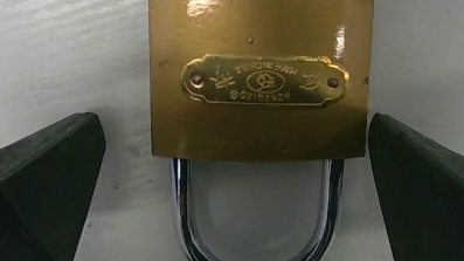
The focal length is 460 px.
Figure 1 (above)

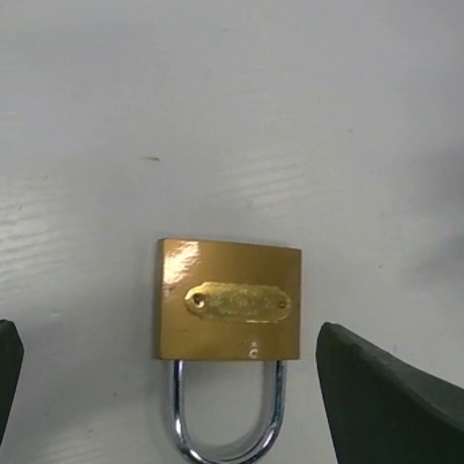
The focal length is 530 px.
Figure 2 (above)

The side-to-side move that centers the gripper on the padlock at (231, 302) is 24 mm to the right.
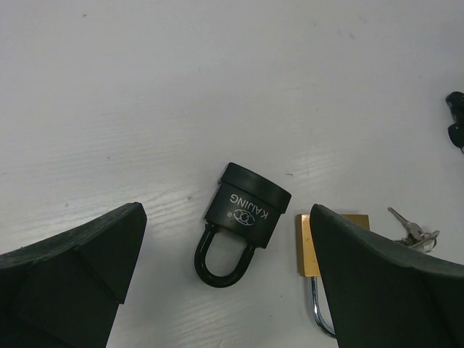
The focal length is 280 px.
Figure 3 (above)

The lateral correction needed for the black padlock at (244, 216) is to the right.
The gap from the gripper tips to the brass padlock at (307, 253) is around 113 mm.
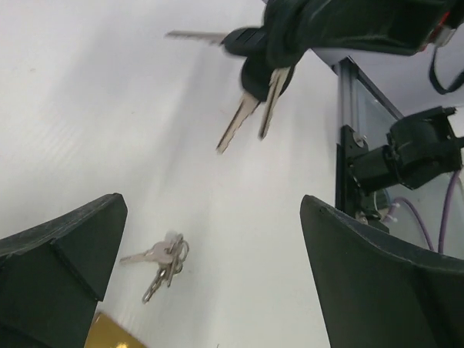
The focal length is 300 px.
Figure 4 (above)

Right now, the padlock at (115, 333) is 119 mm from the gripper tips.
